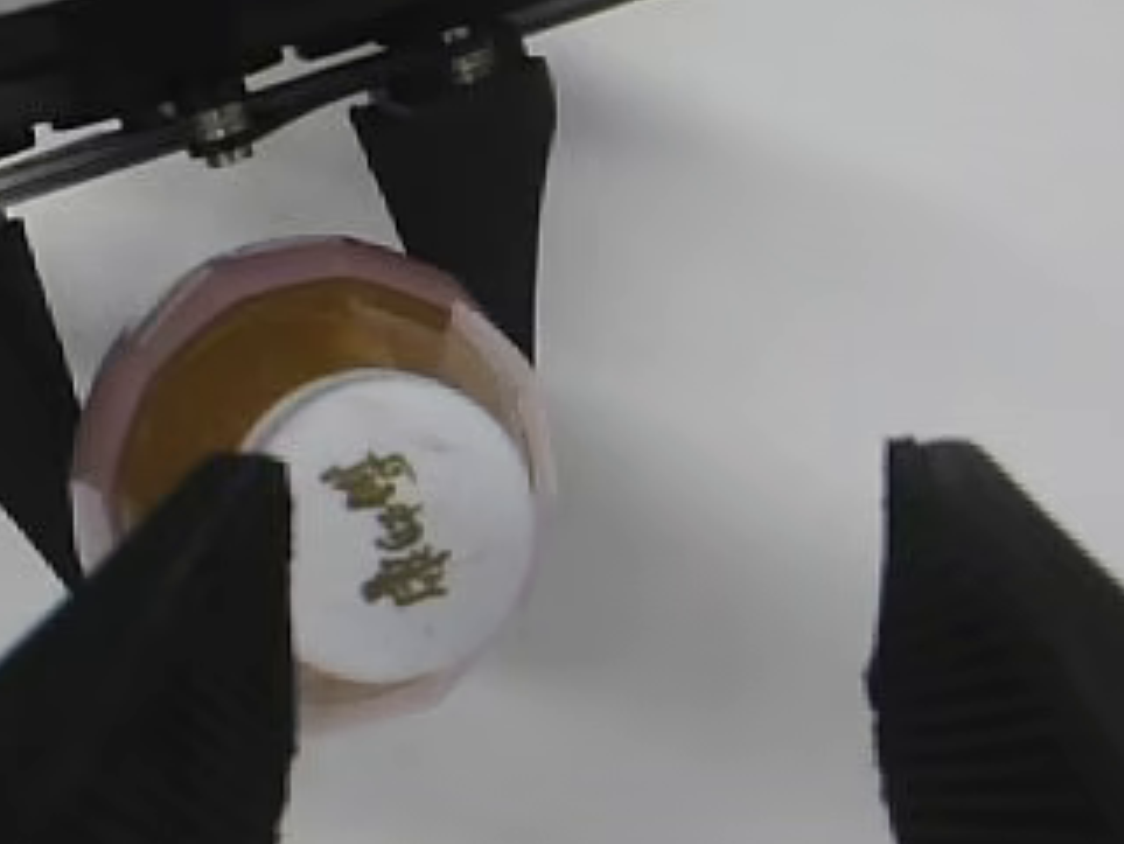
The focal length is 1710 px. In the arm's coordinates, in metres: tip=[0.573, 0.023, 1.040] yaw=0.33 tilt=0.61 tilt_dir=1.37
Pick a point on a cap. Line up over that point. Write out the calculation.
Cap: pixel (393, 544)
Going straight down, the gripper lands at: (436, 517)
Error right in the image: about -0.004 m
Error up in the image: about -0.002 m
Image right, in the arm's axes = (cos(yaw), sin(yaw)) = (cos(0.33), sin(0.33)) = (0.946, 0.324)
Image up, in the arm's axes = (-sin(yaw), cos(yaw)) = (-0.324, 0.946)
Move = error right * image right + error up * image up = -0.004 * (0.946, 0.324) + (-0.002) * (-0.324, 0.946) = (-0.003, -0.003) m
Target = tip + move = (0.573, 0.023) + (-0.003, -0.003) = (0.570, 0.020) m
Length of the move = sqrt((-0.003)^2 + (-0.003)^2) = 0.004 m
Already lined up (within 0.02 m)? 0.004 < 0.02, so yes
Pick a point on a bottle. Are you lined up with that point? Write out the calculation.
Bottle: pixel (187, 393)
Going straight down, the gripper lands at: (436, 517)
Error right in the image: about -0.017 m
Error up in the image: about 0.011 m
Image right, in the arm's axes = (cos(yaw), sin(yaw)) = (cos(0.33), sin(0.33)) = (0.946, 0.324)
Image up, in the arm's axes = (-sin(yaw), cos(yaw)) = (-0.324, 0.946)
Move = error right * image right + error up * image up = -0.017 * (0.946, 0.324) + 0.011 * (-0.324, 0.946) = (-0.020, 0.005) m
Target = tip + move = (0.573, 0.023) + (-0.020, 0.005) = (0.553, 0.028) m
Length of the move = sqrt((-0.020)^2 + 0.005^2) = 0.021 m
Lined up (within 0.02 m)? 0.021 >= 0.02, so no
